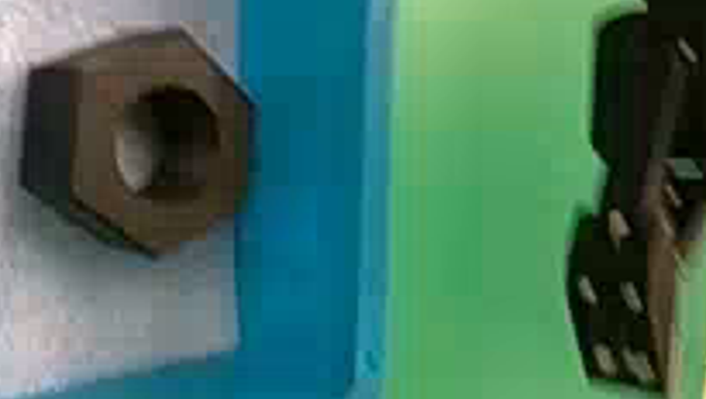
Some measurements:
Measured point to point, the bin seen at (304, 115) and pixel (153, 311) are 4.9 in apart.
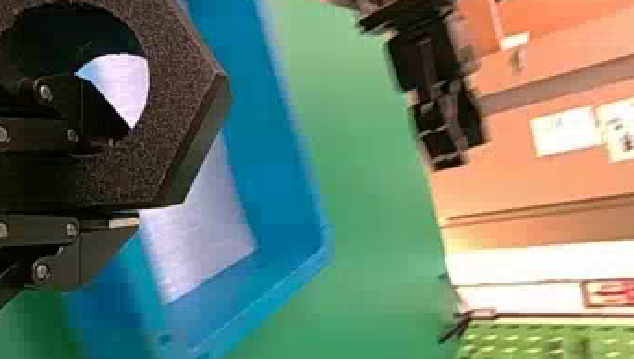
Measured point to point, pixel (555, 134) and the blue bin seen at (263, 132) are 83.2 in apart.
